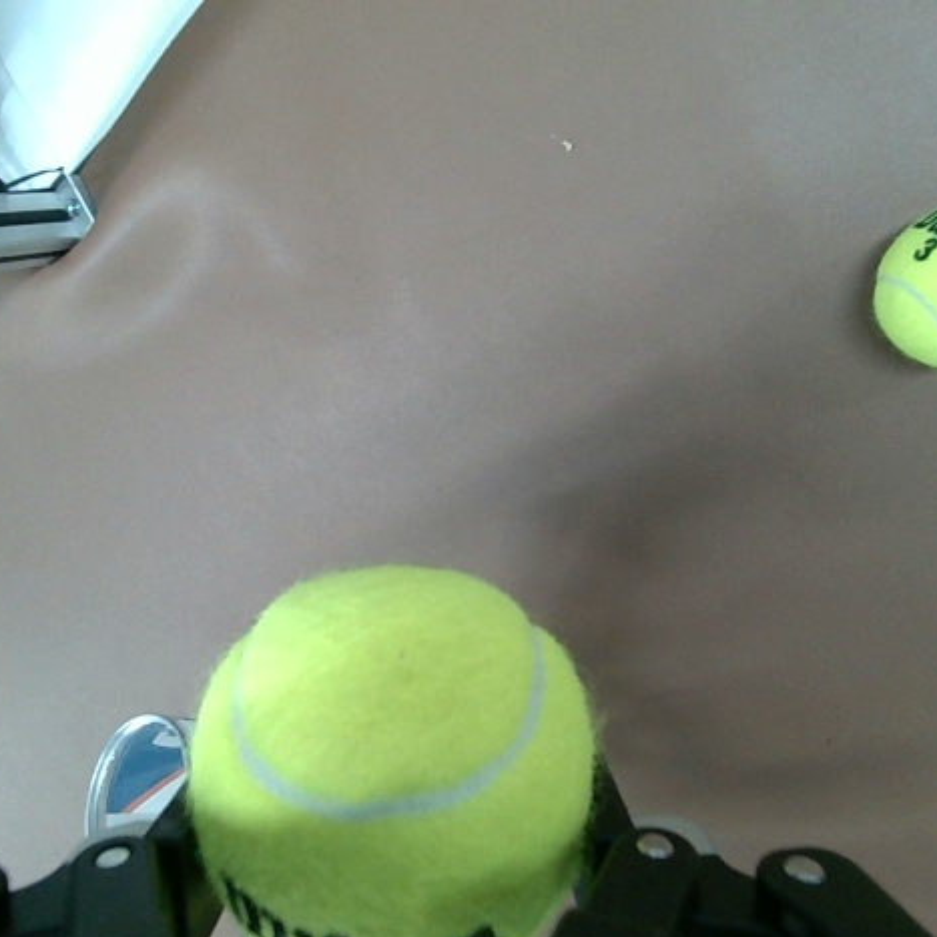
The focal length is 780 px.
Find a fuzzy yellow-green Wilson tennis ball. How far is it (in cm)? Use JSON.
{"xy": [392, 757], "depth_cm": 11.2}
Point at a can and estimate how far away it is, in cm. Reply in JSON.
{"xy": [141, 771], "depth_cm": 22.8}
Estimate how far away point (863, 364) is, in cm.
37.3
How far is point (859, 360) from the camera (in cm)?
37.3
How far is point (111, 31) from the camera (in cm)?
50.8
